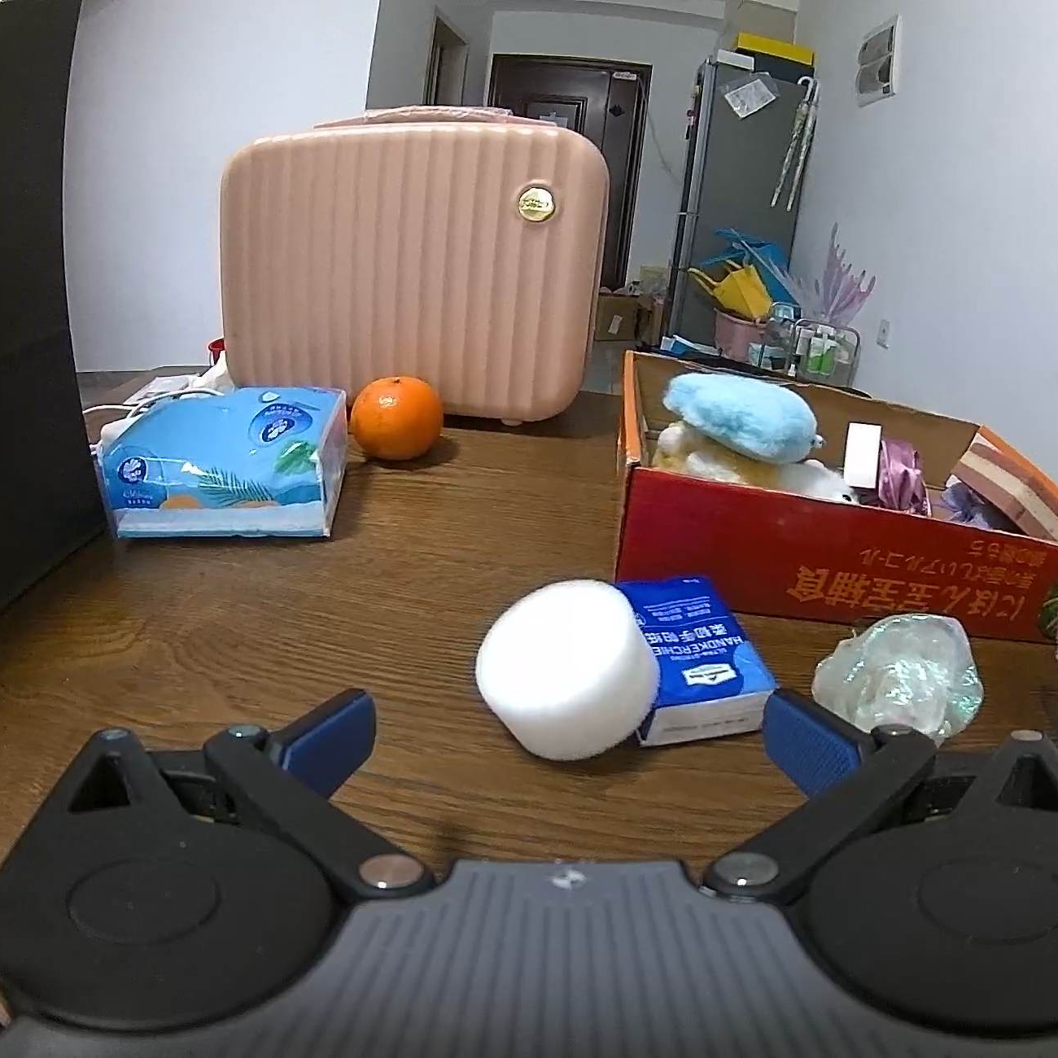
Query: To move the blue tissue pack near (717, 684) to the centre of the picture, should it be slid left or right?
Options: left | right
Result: left
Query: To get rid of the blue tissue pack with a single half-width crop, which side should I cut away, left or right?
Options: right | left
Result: right
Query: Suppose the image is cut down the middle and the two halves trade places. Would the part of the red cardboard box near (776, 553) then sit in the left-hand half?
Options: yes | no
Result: yes
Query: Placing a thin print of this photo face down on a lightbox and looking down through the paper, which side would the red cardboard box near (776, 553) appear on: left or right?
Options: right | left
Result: left
